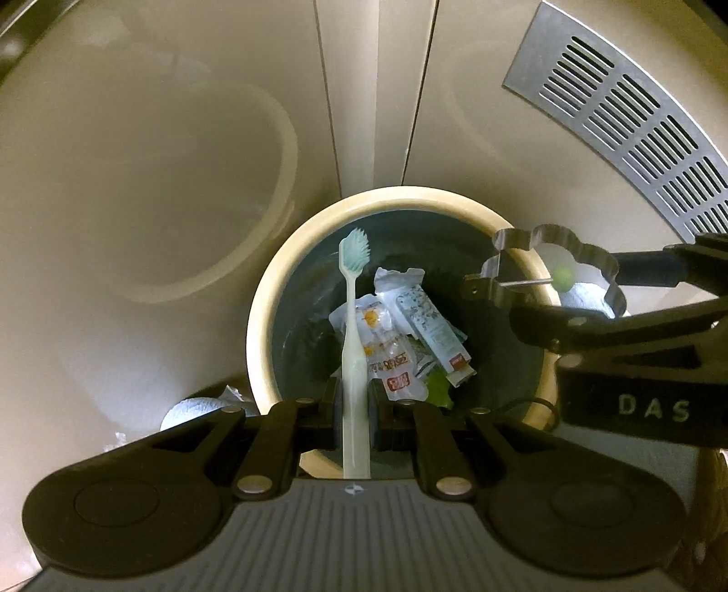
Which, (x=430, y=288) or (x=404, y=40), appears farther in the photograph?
(x=430, y=288)

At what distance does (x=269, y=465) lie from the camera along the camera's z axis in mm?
66

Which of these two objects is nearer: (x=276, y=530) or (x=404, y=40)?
(x=276, y=530)

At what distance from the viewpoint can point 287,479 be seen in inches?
2.46

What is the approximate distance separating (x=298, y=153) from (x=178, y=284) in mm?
139

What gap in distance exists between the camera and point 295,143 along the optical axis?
0.241 meters

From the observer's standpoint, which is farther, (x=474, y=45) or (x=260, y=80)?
(x=474, y=45)

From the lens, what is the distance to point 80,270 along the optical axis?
12.2 cm

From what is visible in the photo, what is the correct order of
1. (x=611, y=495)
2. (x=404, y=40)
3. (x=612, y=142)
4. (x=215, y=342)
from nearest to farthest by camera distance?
(x=611, y=495) < (x=612, y=142) < (x=404, y=40) < (x=215, y=342)

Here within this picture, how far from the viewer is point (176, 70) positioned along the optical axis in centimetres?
10.7

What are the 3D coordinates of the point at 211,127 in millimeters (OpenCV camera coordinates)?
(-78, -95, 153)

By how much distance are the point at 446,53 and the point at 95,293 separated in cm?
28.8

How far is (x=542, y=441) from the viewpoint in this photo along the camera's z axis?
0.073 m

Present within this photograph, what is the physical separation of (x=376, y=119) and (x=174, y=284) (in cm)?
26.8

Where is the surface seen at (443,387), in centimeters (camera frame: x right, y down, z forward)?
(12.3, 11.9, 46.7)

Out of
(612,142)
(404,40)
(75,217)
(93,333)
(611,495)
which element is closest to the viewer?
(611,495)

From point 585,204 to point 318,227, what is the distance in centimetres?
24.9

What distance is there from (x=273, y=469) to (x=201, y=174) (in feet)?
0.551

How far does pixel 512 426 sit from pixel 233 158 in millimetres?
202

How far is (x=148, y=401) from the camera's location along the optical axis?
241mm

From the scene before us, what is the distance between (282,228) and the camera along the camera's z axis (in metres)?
0.313

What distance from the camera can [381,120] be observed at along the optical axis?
0.330 meters

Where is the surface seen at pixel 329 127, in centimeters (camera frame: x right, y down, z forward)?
(-2.5, -15.4, 26.9)
